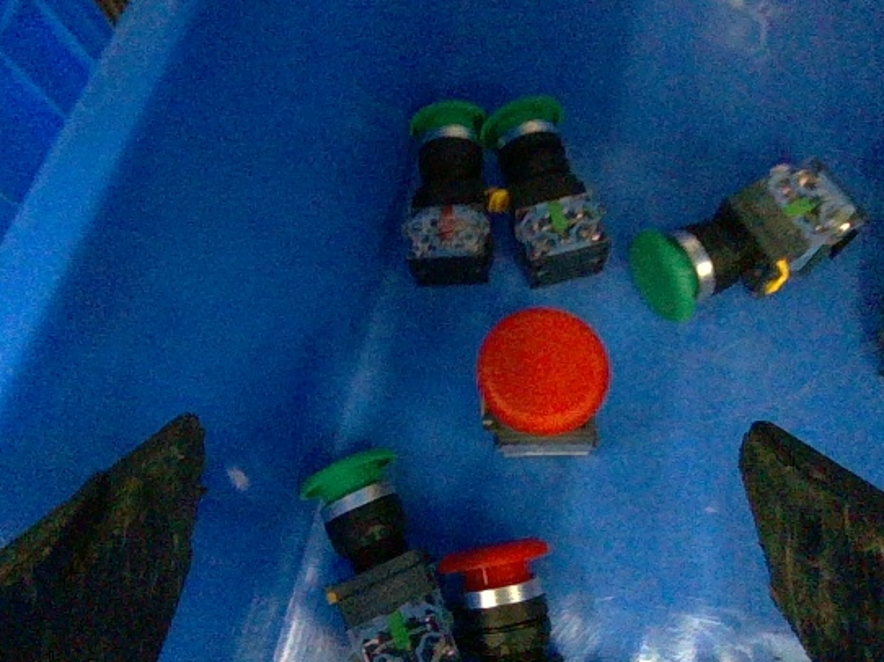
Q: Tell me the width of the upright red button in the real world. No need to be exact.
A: About 0.04 m.
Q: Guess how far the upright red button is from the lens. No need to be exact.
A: About 0.20 m.
